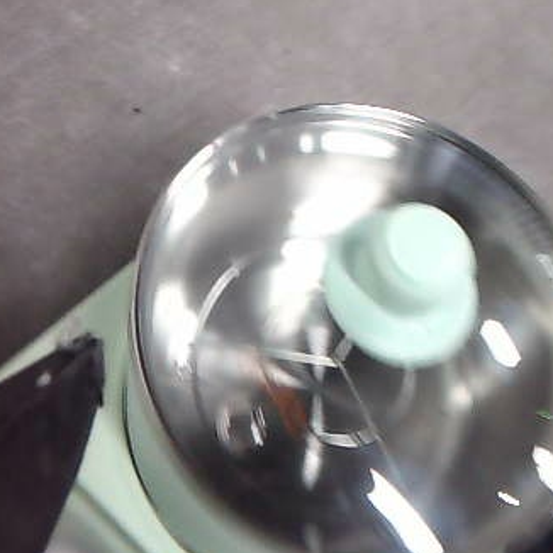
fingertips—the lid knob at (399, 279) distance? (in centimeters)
About 9.4cm straight-line.
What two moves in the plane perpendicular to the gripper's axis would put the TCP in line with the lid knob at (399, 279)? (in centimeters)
It's 0.7cm to the right and 3.4cm down.
